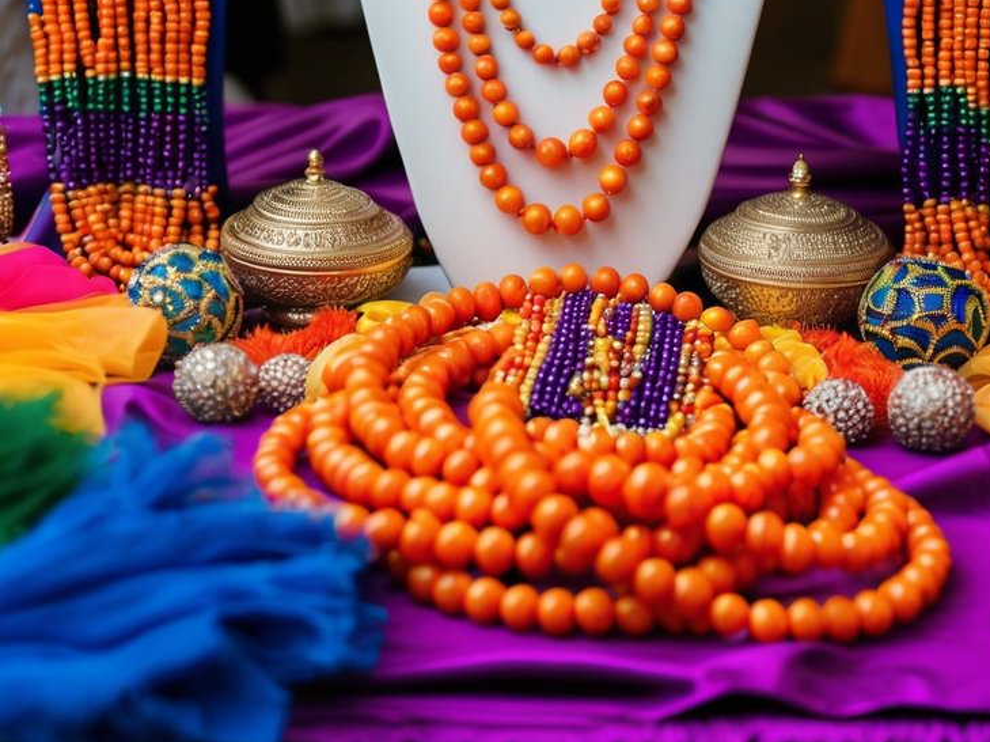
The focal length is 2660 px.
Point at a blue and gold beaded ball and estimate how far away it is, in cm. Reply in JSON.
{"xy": [924, 313], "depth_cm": 133.1}
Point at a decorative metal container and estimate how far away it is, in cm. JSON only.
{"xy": [793, 256], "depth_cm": 136.8}
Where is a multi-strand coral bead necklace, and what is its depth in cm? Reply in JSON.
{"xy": [602, 468], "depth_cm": 116.0}
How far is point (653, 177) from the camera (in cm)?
141.9
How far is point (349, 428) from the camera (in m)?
1.235
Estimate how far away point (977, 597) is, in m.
1.186
